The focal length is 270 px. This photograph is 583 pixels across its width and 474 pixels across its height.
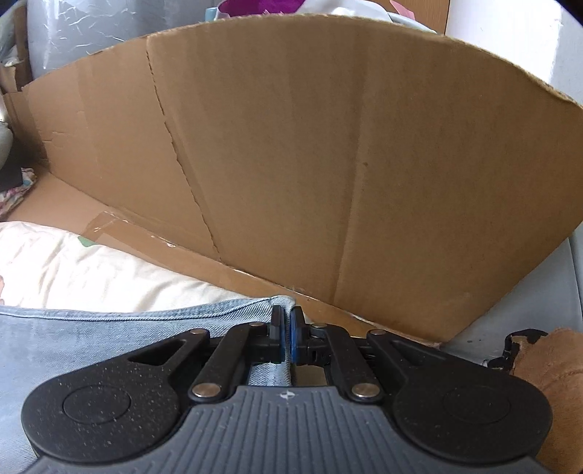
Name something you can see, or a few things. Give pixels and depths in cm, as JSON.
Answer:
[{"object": "tall brown corrugated cardboard sheet", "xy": [328, 146], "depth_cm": 12.4}, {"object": "denim garment", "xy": [109, 328], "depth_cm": 16.7}, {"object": "pale strip", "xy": [80, 270], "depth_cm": 23.9}]

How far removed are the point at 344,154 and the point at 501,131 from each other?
7.5 centimetres

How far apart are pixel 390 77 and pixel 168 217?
251 millimetres

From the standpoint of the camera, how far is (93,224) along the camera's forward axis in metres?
0.319

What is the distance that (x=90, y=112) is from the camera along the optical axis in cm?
23.1

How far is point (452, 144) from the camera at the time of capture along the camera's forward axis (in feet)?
0.301

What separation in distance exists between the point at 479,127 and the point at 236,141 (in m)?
0.126

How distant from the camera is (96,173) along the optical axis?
307mm

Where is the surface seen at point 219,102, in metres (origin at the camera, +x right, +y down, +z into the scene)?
(-0.037, -0.079, 0.130)

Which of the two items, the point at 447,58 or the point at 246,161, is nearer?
the point at 447,58

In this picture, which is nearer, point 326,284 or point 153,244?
point 326,284

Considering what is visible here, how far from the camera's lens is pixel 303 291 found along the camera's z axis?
0.820 ft

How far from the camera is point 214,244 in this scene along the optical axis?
260mm

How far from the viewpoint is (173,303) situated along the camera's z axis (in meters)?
0.220

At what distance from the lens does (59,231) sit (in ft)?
0.923

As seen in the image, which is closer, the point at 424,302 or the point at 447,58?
the point at 447,58

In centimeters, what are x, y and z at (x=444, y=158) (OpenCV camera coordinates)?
(6.8, -3.9, 9.9)

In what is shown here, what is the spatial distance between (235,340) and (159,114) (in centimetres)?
18.4
